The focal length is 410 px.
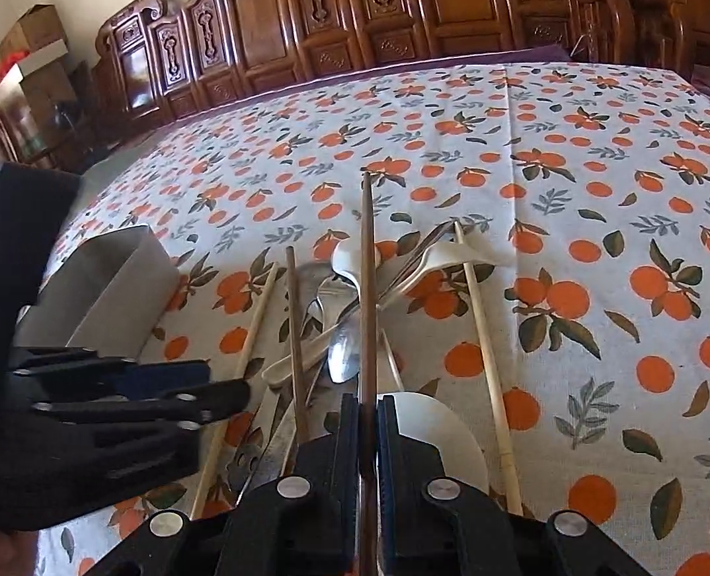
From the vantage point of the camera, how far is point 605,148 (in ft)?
0.978

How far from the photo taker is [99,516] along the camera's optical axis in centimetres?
17.3

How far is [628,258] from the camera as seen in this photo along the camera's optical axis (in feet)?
0.672

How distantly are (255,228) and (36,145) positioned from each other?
77.60 inches

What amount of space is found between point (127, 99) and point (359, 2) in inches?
48.36

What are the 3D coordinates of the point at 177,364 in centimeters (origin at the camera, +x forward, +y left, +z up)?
(20.3, 9.6, -4.0)

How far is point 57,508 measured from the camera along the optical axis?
0.078 meters

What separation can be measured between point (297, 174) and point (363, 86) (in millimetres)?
300

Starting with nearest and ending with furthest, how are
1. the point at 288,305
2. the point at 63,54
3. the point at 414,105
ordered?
the point at 288,305
the point at 414,105
the point at 63,54

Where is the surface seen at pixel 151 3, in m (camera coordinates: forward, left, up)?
(1.273, 0.880, 1.235)

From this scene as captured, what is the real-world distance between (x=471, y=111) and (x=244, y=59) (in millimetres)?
1246

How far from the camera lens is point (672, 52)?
0.510m

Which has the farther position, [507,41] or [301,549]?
[507,41]

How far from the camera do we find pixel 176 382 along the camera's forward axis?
197 millimetres

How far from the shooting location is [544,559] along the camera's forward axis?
0.192 ft

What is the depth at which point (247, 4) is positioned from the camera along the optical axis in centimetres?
119.5

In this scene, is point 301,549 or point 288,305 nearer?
point 301,549

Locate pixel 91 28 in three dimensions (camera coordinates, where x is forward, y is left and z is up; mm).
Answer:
(1425, 1342, 1339)

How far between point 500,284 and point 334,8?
130.0 cm

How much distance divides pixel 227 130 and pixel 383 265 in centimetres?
52.2

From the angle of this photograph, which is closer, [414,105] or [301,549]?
[301,549]

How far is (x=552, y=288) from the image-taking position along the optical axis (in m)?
0.206

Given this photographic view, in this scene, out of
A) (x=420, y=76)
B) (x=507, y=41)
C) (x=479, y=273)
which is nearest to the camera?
(x=479, y=273)
